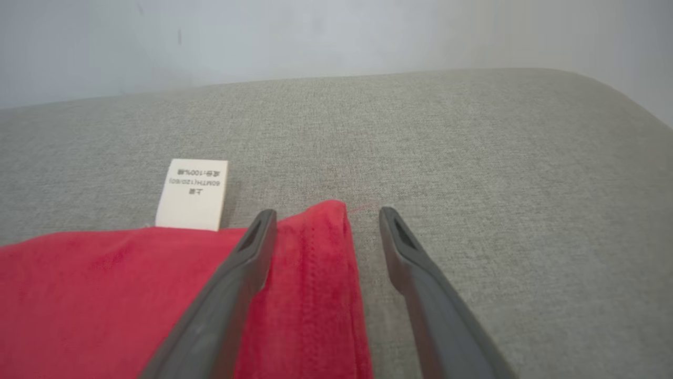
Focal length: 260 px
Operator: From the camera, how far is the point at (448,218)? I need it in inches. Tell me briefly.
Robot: Around 4.9 inches.
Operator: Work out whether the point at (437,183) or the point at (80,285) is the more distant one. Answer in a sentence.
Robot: It would be the point at (437,183).
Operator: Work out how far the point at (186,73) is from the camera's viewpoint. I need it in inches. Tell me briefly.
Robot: About 14.1 inches.
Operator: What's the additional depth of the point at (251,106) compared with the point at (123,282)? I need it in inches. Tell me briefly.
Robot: About 3.6 inches.
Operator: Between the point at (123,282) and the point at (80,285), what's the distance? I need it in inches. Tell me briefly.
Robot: Somewhere around 0.7 inches.
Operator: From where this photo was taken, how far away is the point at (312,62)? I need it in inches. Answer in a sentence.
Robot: That's 14.1 inches.
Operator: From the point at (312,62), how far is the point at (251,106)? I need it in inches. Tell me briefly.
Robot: approx 8.3 inches
